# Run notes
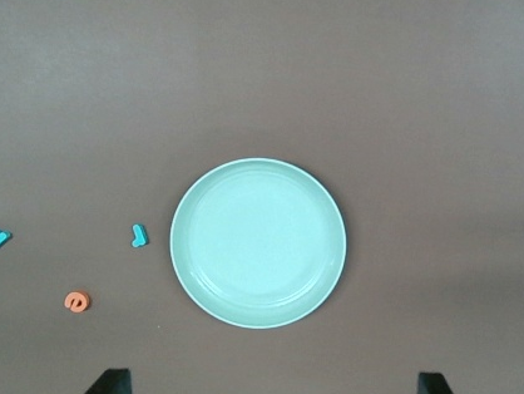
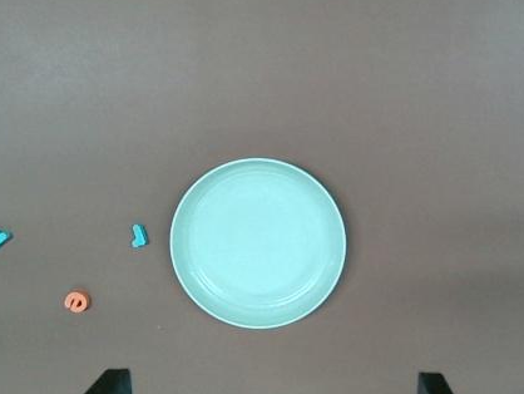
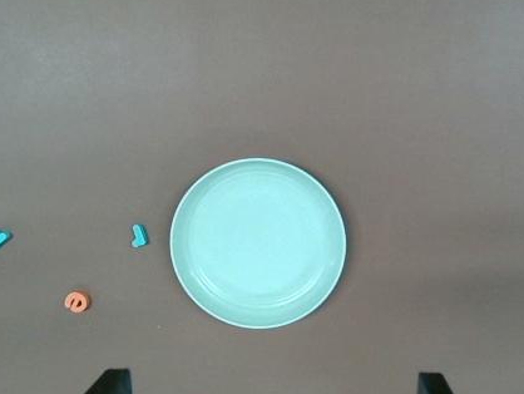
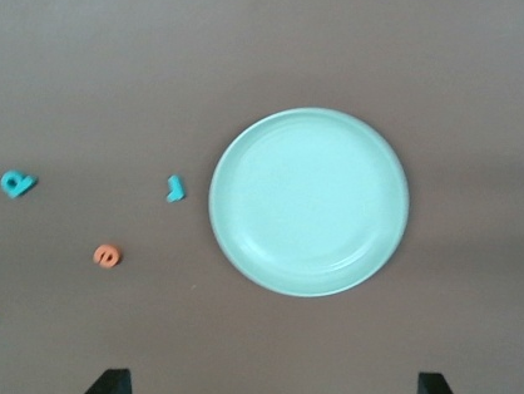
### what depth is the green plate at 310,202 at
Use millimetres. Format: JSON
{"answer_mm": 512}

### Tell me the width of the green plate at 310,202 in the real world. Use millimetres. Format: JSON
{"answer_mm": 203}

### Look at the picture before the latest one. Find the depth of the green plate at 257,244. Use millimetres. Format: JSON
{"answer_mm": 570}

